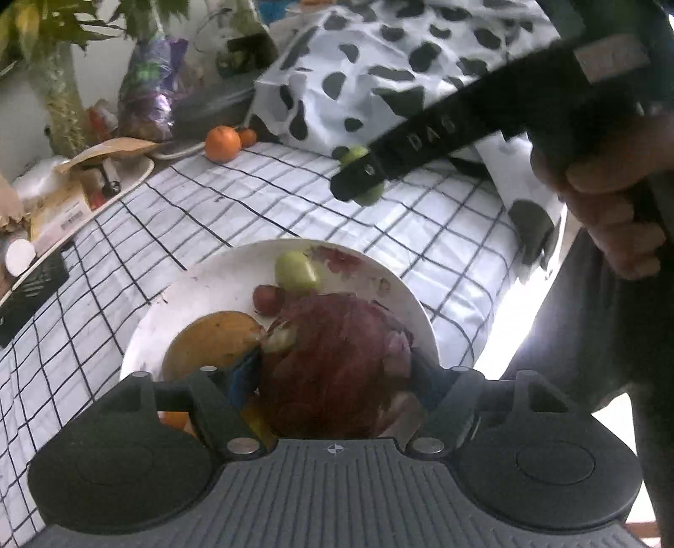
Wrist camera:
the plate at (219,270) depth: 9 in.
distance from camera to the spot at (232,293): 9 in.
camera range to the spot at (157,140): 16 in.
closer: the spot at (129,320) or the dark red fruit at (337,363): The dark red fruit at (337,363).
